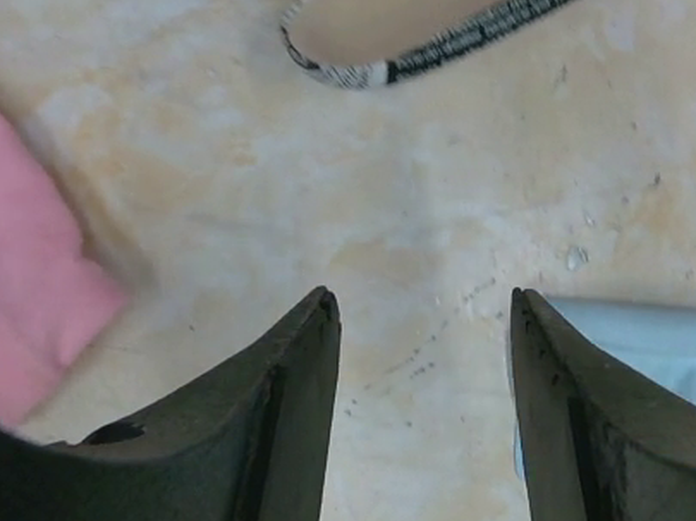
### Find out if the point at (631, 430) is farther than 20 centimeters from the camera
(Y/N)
N

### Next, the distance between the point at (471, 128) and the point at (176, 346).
12.2 centimeters

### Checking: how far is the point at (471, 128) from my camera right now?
23.0 centimeters

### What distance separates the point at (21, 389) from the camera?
19.5 centimeters

